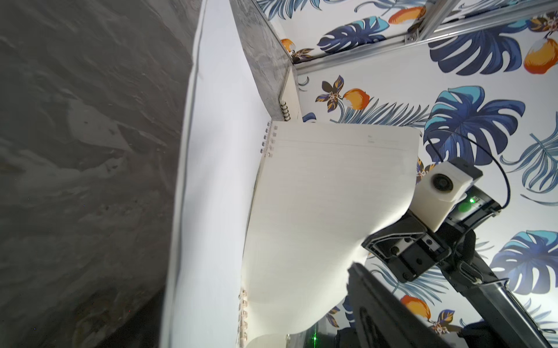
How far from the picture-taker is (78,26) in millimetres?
108

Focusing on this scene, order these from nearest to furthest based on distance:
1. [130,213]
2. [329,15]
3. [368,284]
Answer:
1. [368,284]
2. [130,213]
3. [329,15]

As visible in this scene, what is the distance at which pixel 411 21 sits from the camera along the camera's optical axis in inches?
21.83

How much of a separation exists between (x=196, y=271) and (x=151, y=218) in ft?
0.215

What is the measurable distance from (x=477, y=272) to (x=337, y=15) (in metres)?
0.572

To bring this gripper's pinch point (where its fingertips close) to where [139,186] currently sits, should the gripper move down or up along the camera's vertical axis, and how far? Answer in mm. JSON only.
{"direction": "up", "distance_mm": 37}

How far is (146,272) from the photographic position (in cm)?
13.2

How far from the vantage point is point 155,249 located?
0.459 feet

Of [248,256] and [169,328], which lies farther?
[248,256]

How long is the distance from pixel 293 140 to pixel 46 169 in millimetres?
228

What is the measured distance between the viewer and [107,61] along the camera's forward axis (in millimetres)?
120

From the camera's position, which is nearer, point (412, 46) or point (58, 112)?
point (58, 112)

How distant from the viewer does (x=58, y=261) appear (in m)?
0.093

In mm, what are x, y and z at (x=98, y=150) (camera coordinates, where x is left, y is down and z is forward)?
(102, -8, 112)

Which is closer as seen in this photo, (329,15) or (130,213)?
(130,213)

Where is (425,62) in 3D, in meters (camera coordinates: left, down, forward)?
(-0.488, -0.311, 0.633)

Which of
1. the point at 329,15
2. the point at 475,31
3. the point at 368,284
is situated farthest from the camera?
the point at 475,31

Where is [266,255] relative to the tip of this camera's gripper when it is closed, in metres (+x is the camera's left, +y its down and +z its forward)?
(0.011, 0.057, 0.151)

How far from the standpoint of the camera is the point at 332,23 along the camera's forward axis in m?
0.534

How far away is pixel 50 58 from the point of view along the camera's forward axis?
9.6 cm

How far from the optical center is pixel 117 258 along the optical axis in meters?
0.117

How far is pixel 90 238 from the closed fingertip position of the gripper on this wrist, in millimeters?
101

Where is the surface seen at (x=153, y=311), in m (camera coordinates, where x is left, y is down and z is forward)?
(0.043, 0.048, 0.068)

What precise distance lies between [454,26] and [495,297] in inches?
26.65

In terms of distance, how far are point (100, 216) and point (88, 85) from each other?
0.229 ft

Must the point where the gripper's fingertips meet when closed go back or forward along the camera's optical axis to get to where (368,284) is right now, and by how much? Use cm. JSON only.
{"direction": "back", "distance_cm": 1.8}
